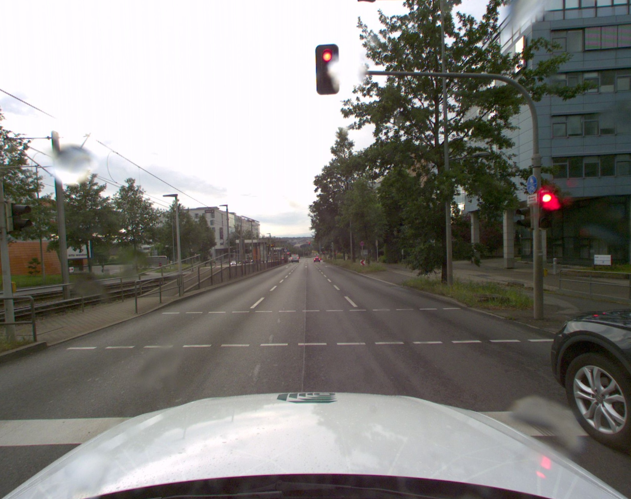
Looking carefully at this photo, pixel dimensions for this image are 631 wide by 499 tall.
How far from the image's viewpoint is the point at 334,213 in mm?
44639

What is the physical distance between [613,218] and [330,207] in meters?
27.9

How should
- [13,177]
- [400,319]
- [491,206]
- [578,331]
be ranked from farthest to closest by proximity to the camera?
[13,177] > [491,206] > [400,319] > [578,331]

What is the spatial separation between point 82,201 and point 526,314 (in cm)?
4414

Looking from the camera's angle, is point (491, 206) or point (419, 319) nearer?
point (419, 319)

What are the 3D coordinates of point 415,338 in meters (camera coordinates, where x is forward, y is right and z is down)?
(6.75, 1.87, 1.66)

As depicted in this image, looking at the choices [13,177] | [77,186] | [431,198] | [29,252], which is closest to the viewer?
[431,198]

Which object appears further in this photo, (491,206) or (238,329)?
(491,206)

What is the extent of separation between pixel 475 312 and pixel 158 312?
9060mm

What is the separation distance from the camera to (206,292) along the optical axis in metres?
16.5

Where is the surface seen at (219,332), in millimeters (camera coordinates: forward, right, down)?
(7405, -2053, 1742)

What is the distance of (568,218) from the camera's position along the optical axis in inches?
1415

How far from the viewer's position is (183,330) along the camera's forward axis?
7683mm

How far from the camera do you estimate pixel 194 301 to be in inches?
507

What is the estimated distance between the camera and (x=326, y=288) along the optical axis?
18228 mm

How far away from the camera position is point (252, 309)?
425 inches

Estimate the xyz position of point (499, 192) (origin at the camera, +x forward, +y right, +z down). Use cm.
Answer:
(1342, 673, -207)

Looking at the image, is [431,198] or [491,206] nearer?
[491,206]

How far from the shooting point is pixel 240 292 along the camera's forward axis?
1651 centimetres

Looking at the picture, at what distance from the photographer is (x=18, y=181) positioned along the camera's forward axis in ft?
101

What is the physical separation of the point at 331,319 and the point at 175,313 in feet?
15.7

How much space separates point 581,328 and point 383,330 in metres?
4.58

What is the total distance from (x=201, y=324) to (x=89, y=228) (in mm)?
41596
